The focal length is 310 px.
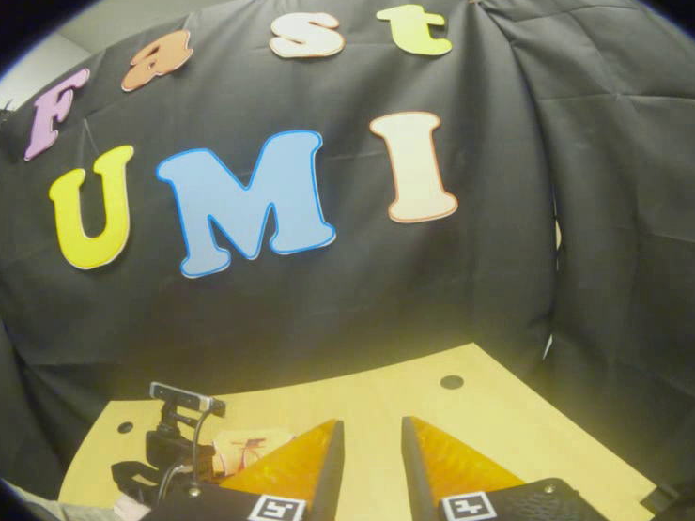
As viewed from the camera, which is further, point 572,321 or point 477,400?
point 572,321

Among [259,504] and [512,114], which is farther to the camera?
[512,114]

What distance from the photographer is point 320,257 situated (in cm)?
67.8

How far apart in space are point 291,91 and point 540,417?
981 mm

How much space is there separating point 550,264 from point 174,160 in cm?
99.3

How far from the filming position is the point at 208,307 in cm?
64.1

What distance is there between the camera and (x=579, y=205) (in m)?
0.575

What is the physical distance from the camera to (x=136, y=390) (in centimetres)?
62.2

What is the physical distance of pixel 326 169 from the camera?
65.7 centimetres

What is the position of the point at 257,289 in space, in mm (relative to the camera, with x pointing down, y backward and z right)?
(72, -660, -205)

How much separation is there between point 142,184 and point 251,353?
543 mm

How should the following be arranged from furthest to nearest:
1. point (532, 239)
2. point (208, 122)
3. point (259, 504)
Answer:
point (532, 239)
point (208, 122)
point (259, 504)

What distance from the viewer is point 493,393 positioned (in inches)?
20.95

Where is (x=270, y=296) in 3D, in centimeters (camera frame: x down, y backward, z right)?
(9.0, -66.8, -17.6)

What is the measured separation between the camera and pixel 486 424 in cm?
44.1

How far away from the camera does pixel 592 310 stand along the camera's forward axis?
0.551 m

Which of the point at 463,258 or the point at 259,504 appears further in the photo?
the point at 463,258

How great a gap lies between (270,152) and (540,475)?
0.878 m

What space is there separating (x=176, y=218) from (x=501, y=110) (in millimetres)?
878

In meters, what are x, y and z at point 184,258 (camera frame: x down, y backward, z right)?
(-0.014, -0.616, -0.372)

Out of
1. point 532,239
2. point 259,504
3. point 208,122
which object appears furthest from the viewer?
point 532,239

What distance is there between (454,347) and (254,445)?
0.598 meters

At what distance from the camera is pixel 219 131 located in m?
0.605
